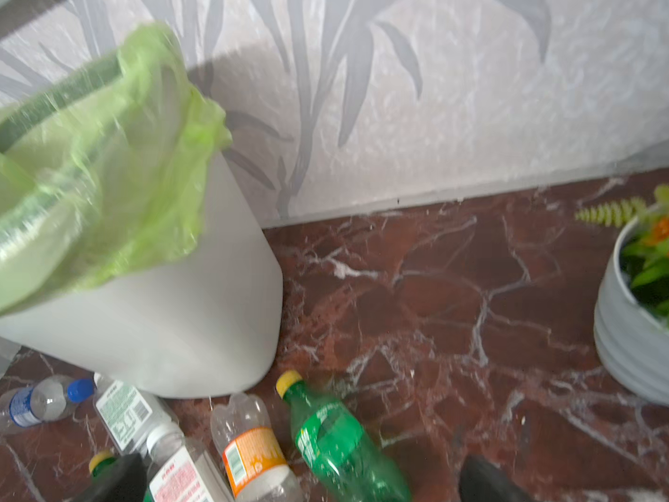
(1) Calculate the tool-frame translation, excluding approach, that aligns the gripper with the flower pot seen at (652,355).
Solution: The gripper should go 24.0 cm right and 4.7 cm down.
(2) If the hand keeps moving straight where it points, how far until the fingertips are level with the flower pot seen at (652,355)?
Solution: Around 10.8 cm forward.
